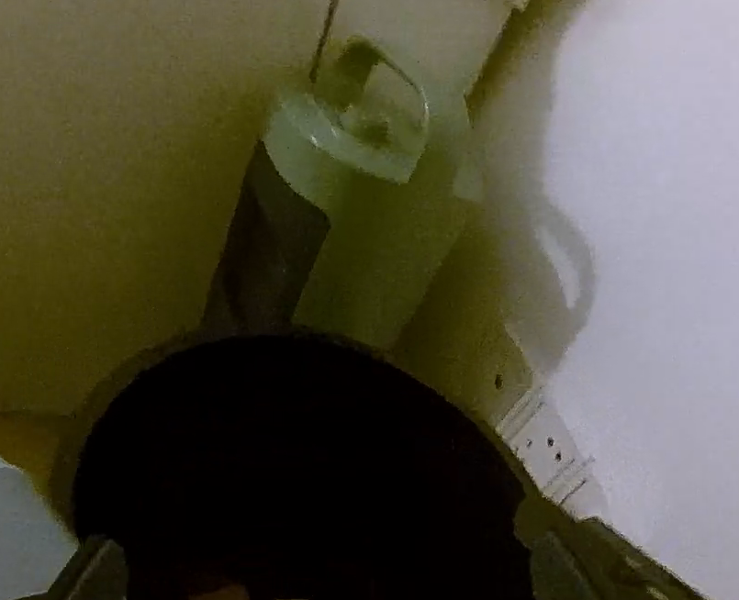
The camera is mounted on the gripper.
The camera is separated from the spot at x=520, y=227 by 22.8 inches.
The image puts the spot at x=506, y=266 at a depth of 23.1 inches.
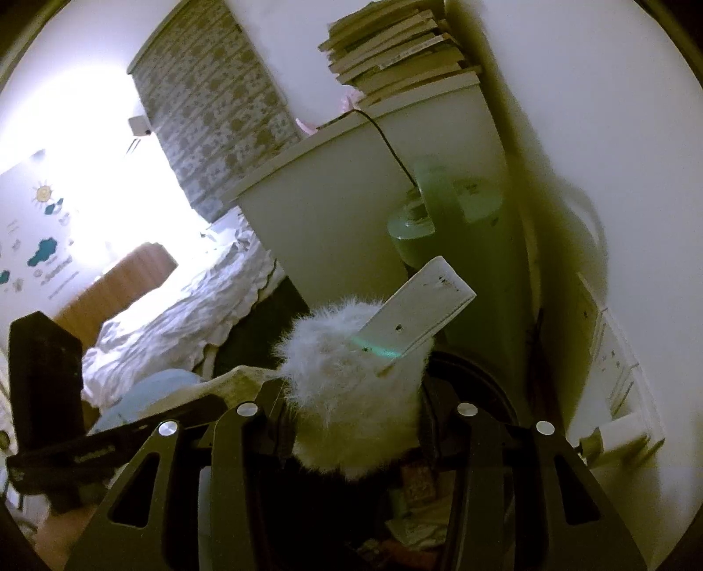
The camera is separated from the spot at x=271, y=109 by 57.7 inches.
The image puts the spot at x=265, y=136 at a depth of 62.7 inches.
